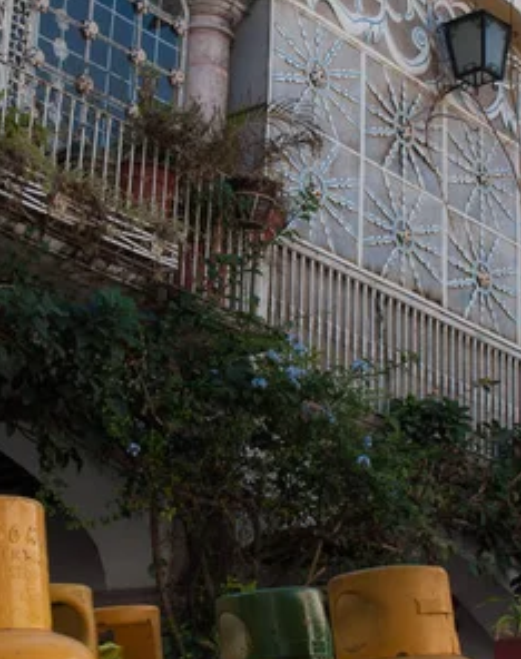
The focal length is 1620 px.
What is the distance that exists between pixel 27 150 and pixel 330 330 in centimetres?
302

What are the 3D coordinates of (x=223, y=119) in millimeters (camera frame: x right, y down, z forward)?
(-232, -1332, 10236)

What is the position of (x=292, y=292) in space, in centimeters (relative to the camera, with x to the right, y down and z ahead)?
(20, -22, 992)

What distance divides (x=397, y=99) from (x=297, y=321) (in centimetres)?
252

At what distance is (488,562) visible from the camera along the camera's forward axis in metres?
10.8

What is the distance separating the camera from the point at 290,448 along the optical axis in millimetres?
8816

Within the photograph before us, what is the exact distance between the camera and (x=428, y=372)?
10.9 meters

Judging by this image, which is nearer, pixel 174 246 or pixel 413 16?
pixel 174 246

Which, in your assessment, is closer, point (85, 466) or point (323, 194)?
point (85, 466)

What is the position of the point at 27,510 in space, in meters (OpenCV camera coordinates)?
(-0.54, 0.42, 3.74)

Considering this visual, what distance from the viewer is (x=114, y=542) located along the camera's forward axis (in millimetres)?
9128

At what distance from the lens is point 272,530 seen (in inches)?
356

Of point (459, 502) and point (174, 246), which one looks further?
point (459, 502)

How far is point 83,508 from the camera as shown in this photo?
8.94 metres

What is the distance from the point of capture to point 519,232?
12.5 metres

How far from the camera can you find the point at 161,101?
9.94 metres

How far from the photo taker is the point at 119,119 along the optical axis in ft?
30.4

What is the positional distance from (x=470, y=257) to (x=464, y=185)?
1.89 ft

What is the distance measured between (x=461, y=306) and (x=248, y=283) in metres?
2.60

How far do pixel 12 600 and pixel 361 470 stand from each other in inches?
211

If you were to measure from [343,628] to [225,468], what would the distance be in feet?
13.5
